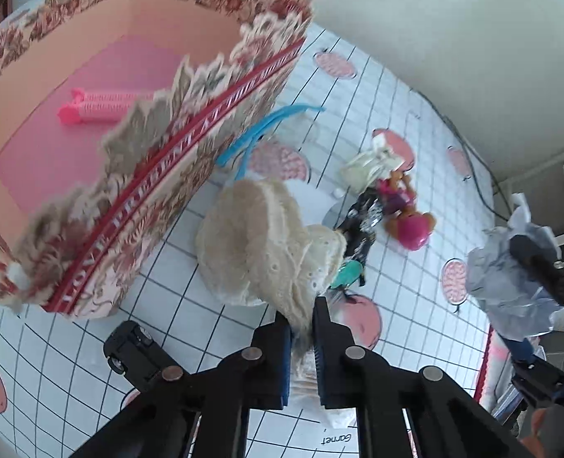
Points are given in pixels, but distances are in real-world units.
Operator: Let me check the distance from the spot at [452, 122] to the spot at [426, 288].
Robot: Roughly 45.2 centimeters.
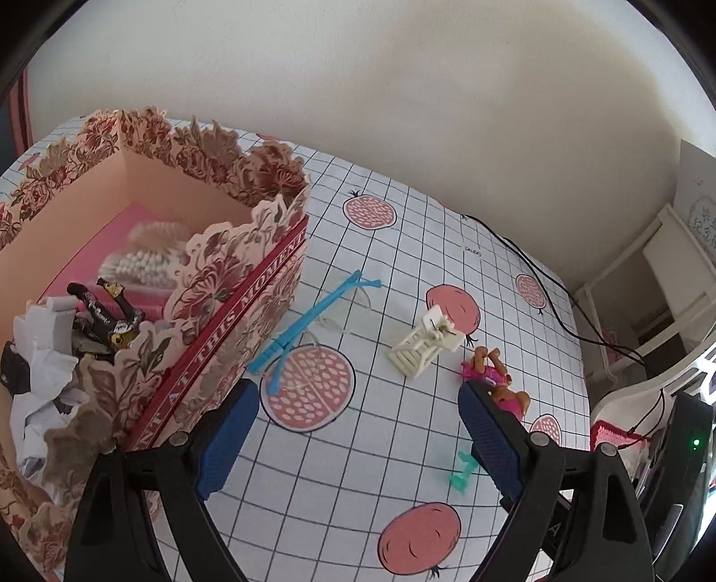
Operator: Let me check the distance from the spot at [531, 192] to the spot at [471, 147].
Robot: Roughly 13.7 centimeters.
